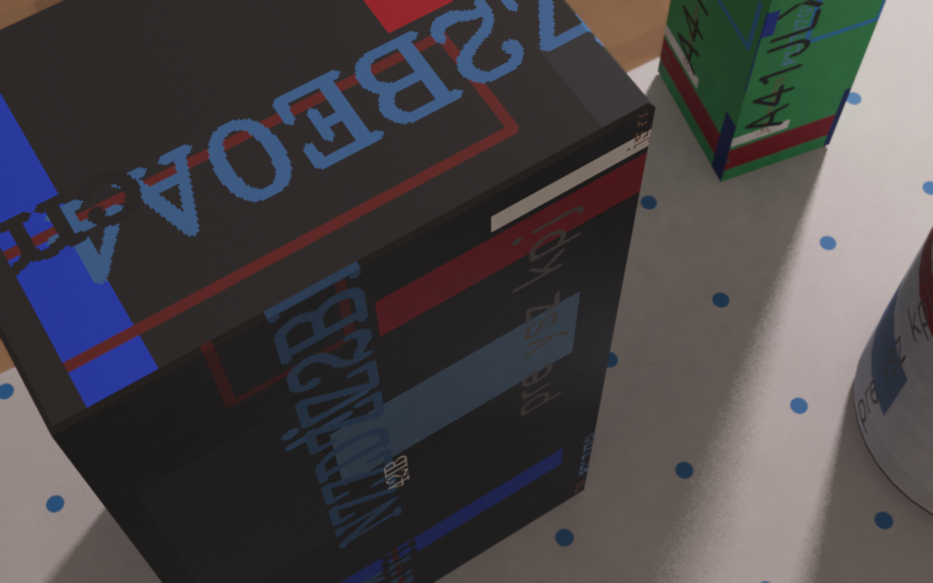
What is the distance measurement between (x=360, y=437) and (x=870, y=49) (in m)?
0.24

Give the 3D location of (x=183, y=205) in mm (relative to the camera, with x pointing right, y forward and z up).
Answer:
(-39, 186, 12)

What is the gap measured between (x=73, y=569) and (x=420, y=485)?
0.11 metres

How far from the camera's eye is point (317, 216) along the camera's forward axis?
0.607 ft

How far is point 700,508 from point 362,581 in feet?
0.29

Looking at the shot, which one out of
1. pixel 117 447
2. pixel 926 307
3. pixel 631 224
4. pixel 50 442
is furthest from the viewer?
pixel 50 442

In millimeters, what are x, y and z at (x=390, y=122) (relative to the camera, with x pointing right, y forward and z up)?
(-11, 192, 24)

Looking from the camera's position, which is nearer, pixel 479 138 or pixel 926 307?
pixel 479 138

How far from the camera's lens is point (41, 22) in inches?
7.92

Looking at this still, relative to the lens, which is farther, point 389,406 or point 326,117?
point 389,406

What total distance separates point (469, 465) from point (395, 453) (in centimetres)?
3.1

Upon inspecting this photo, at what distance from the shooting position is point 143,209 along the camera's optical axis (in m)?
0.19

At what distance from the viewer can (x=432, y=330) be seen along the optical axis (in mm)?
211

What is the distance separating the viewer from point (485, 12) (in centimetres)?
20.1

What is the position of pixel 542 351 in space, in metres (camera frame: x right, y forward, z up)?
(0.014, 0.245, -0.011)

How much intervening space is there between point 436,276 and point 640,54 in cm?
109.3

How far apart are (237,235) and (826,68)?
20.8 cm

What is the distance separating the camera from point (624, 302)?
36.1 cm

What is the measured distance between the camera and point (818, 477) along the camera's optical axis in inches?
13.28

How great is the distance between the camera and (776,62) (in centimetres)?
33.3

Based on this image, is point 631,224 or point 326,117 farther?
point 631,224

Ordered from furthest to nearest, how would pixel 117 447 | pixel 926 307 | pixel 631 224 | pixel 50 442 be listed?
pixel 50 442
pixel 926 307
pixel 631 224
pixel 117 447

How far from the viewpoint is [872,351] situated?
1.073 ft
